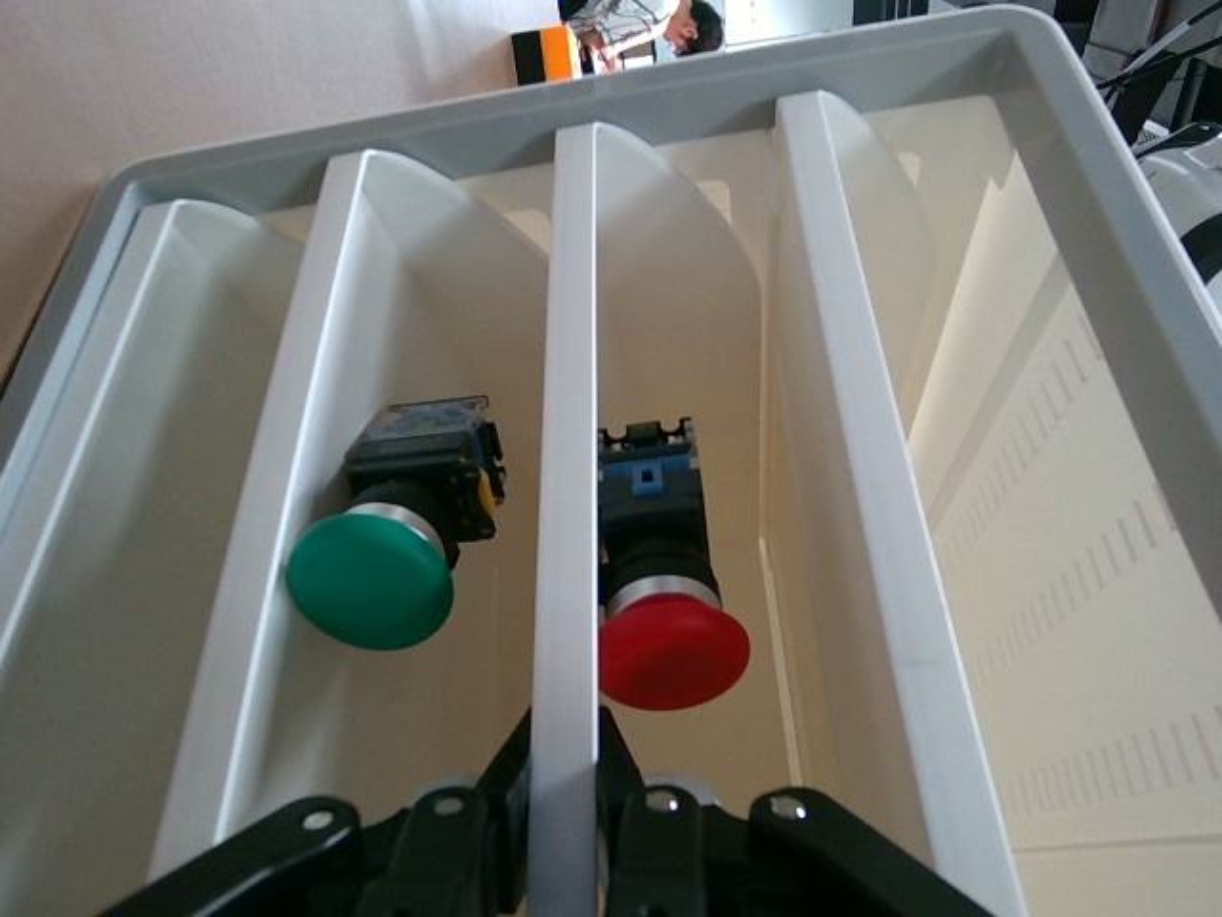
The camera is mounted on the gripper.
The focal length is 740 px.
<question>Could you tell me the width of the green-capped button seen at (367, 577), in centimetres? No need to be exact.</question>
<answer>4</answer>
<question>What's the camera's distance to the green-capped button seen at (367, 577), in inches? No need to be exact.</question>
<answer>7</answer>
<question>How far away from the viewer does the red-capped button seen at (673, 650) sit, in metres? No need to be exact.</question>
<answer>0.16</answer>
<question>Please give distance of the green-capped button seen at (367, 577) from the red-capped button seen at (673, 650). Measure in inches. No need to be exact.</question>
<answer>3</answer>
